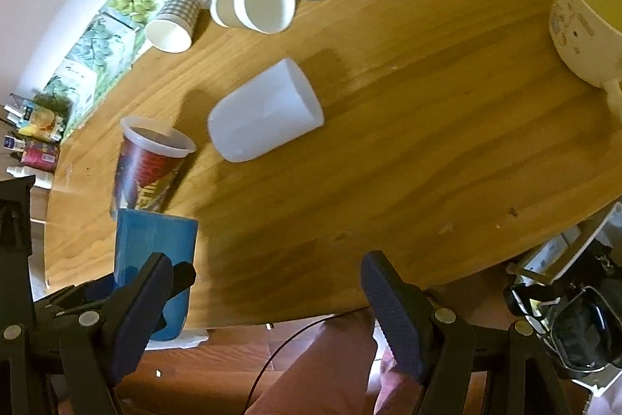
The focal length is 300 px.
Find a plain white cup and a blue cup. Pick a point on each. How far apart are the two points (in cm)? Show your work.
Plain white cup: pixel (275, 108), depth ≈ 22.4 cm
Blue cup: pixel (141, 232), depth ≈ 20.0 cm
Offset in the image plane ≈ 13.4 cm
Depth offset = 22.4 - 20.0 = 2.4 cm
Distance = sqrt(offset in the image plane^2 + depth offset^2) = sqrt(13.4^2 + 2.4^2) = 13.6 cm
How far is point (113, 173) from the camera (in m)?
0.431
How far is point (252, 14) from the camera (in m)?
0.272
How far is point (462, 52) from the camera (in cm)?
19.8
